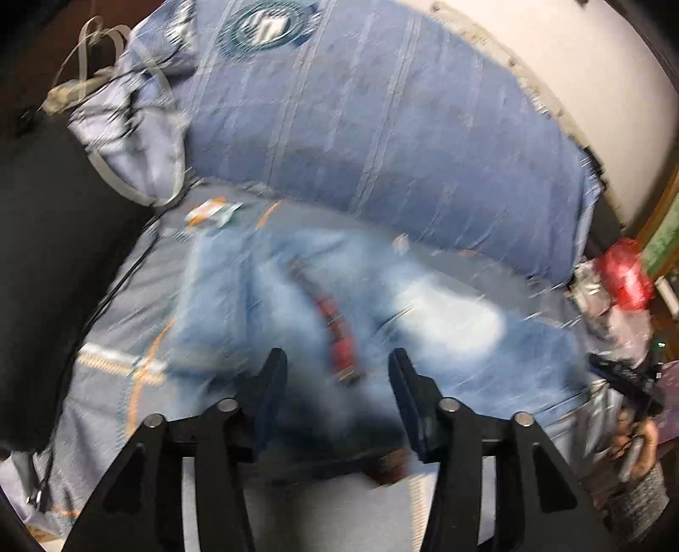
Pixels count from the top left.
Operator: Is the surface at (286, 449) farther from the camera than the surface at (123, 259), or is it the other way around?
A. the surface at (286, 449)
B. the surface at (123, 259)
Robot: B
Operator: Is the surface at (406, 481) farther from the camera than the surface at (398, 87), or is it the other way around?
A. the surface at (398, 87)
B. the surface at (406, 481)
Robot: A
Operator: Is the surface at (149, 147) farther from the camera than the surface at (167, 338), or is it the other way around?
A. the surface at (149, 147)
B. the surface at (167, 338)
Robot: A
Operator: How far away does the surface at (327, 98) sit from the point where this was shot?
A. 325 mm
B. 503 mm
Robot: A
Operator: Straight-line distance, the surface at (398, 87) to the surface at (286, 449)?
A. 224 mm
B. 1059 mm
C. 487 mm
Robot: C
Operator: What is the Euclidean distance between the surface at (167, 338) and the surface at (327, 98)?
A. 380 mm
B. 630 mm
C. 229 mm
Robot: A
